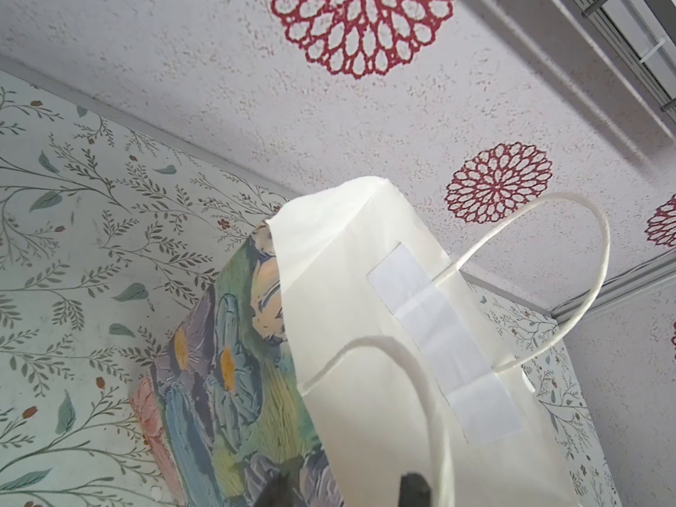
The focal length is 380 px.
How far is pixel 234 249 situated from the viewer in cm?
48.9

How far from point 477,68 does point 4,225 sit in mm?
532

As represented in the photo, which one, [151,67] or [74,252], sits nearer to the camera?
[74,252]

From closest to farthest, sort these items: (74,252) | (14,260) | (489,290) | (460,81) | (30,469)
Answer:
(30,469) < (14,260) < (74,252) < (460,81) < (489,290)

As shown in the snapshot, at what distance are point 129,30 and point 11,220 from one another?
0.231m

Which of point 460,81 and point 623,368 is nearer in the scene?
point 460,81

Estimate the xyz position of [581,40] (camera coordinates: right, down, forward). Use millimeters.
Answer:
(291, -235, 462)

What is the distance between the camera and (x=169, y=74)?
19.16 inches

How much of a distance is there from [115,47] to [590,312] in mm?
1038

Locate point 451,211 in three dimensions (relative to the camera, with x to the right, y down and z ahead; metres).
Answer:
(0.204, -0.069, 0.691)

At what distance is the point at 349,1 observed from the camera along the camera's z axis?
1.409 feet

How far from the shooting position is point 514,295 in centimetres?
84.5

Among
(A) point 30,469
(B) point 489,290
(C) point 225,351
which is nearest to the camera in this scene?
(C) point 225,351

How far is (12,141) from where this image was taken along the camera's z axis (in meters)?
0.407

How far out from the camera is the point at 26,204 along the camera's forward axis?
38.3 cm

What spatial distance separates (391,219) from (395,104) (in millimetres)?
321

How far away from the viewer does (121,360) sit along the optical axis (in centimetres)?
35.6

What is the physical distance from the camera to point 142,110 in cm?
52.2

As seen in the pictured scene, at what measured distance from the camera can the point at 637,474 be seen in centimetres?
73.5

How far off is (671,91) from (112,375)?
67.5 centimetres

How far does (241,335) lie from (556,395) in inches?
30.07

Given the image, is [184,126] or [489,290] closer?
[184,126]

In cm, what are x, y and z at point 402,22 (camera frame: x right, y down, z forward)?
(7.3, -24.3, 44.7)
